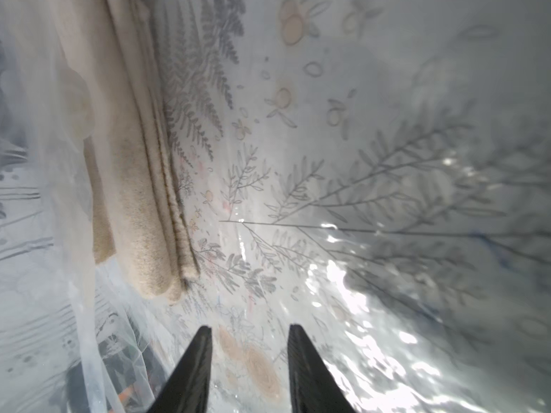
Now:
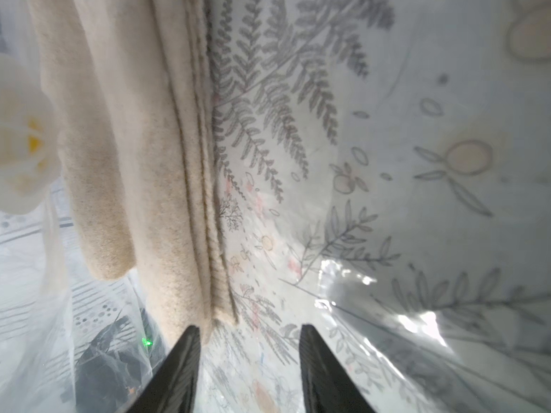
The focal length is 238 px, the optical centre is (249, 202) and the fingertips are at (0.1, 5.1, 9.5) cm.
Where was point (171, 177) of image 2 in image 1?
[134, 149]
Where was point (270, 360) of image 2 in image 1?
[224, 297]
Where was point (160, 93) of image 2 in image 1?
[122, 86]
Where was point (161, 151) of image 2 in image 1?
[125, 129]
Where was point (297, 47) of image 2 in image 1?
[206, 53]
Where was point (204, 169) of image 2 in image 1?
[160, 144]
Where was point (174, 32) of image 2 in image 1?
[129, 43]
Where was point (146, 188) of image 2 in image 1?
[116, 160]
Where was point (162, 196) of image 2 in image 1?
[128, 165]
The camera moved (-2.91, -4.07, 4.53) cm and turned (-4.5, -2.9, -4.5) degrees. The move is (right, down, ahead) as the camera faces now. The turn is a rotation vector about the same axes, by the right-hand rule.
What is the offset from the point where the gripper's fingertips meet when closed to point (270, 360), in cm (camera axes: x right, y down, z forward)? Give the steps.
Match in image 1: (224, 297)
Lens distortion: small
With the camera's turn undone = (224, 297) rotated by (4.5, 2.9, 4.5) degrees = (230, 274)
Disparity in y = 274 - 360 = -86 px
Pixels from centre = 274 - 202 = 72 px
Depth = (focal length · move down - pixels from centre · move ahead) / disparity = (238 · (-4.07) - 72 · 4.53) / (-86) = (-968.66 - 326.16) / (-86) = -1294.82 / (-86) = 15.1 cm
Right of the camera ≈ 1.3 cm
Down from the camera ≈ 9.3 cm
Offset = (right, down, depth) - fingertips = (1.3, 9.3, 15.1) - (0.1, 5.1, 9.5) = (1.2, 4.2, 5.6) cm
If I closed now, would that point be between the fingertips? no
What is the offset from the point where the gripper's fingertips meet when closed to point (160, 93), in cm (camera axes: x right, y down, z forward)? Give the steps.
Match in image 1: (122, 86)
Lens distortion: small, but non-square pixels can throw off triangulation
Depth ≈ 12.5 cm
Right of the camera ≈ -4.7 cm
Down from the camera ≈ -5.3 cm
Offset = (right, down, depth) - fingertips = (-4.7, -5.3, 12.5) - (0.1, 5.1, 9.5) = (-4.8, -10.4, 3.0) cm
If I closed now, would that point be between the fingertips? no
